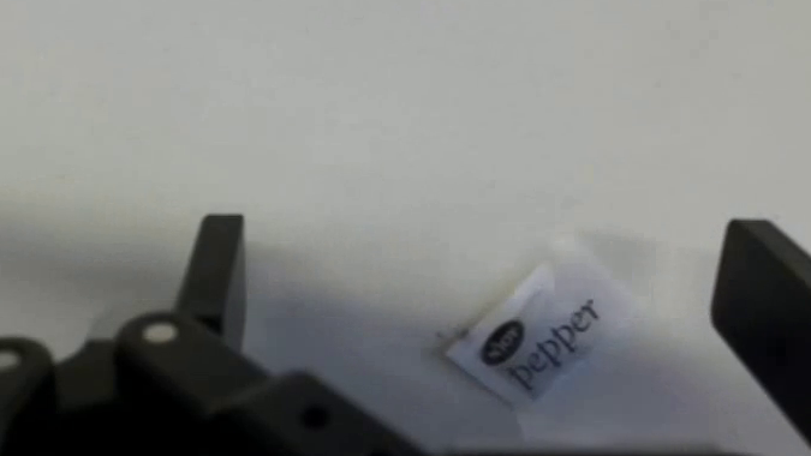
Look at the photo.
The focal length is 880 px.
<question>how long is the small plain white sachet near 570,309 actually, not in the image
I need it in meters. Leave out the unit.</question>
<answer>0.038</answer>
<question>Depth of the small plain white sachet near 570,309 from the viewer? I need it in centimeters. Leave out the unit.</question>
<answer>19.6</answer>
